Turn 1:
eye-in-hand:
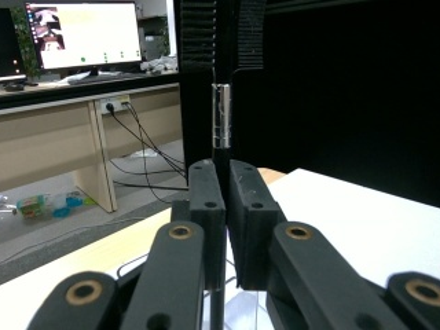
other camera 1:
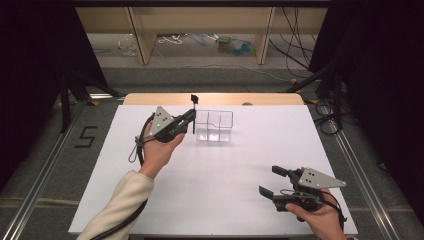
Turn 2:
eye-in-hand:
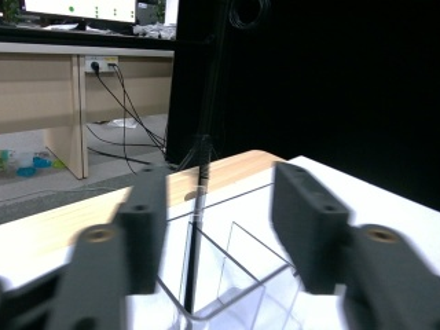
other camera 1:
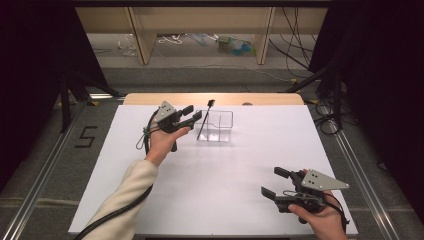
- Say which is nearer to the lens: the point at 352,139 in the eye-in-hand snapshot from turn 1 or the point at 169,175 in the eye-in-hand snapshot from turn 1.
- The point at 352,139 in the eye-in-hand snapshot from turn 1 is in front.
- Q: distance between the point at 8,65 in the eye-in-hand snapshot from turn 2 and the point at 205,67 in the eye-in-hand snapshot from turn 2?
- ~2.7 feet
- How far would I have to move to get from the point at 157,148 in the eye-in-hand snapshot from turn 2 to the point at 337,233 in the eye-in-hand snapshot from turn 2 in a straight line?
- My estimate is 6.9 feet.
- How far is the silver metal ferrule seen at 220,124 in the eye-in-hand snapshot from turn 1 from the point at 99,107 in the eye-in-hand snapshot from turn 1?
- It comes to 5.0 feet.
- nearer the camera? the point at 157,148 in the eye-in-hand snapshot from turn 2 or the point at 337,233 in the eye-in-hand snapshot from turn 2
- The point at 337,233 in the eye-in-hand snapshot from turn 2 is in front.
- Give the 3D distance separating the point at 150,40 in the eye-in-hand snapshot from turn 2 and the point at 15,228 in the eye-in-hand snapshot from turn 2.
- Somewhere around 3.0 feet.
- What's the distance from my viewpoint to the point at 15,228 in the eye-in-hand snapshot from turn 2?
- Around 1.0 feet.
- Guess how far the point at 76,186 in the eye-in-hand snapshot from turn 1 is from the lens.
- Maybe 6.7 feet.
